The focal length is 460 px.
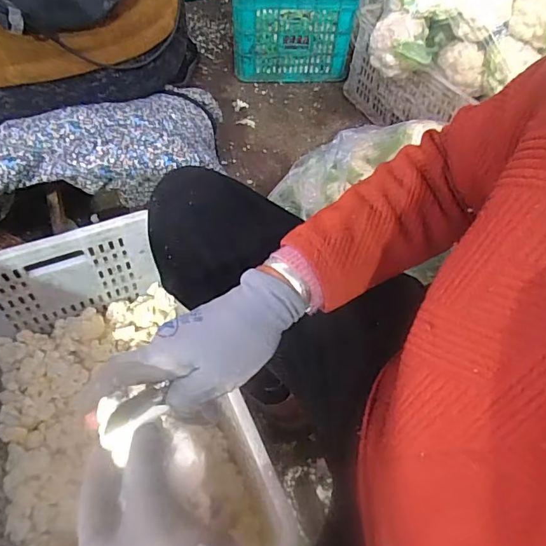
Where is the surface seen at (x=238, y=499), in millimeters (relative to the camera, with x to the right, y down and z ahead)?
(-49, 319, 697)

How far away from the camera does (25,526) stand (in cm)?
67.9

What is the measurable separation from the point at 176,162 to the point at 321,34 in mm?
825

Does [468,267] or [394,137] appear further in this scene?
[394,137]

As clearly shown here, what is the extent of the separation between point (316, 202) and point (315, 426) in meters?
0.390

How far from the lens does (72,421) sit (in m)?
0.722

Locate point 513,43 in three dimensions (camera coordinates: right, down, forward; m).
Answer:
(0.510, -0.488, 0.918)

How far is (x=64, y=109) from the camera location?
665 millimetres

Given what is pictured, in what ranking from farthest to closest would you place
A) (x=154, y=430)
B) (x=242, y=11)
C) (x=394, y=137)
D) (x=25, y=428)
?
(x=242, y=11) > (x=394, y=137) > (x=25, y=428) > (x=154, y=430)

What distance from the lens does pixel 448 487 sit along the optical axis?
0.673 feet

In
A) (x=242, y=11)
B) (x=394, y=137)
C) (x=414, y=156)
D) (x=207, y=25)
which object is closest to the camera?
(x=414, y=156)

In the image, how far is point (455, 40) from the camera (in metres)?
0.994

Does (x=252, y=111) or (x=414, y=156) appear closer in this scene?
(x=414, y=156)

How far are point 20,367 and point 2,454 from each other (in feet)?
0.440

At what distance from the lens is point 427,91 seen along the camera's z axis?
104.7 cm

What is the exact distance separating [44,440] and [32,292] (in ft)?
0.744

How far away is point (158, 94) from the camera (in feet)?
2.445

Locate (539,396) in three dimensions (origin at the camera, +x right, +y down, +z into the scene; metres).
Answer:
(0.105, 0.048, 0.187)

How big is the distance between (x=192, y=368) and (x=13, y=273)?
52.4cm

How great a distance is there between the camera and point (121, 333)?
831 mm

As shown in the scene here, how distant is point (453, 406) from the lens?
0.209m

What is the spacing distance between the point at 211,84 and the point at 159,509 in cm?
125.1

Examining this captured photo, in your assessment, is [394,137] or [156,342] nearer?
[156,342]
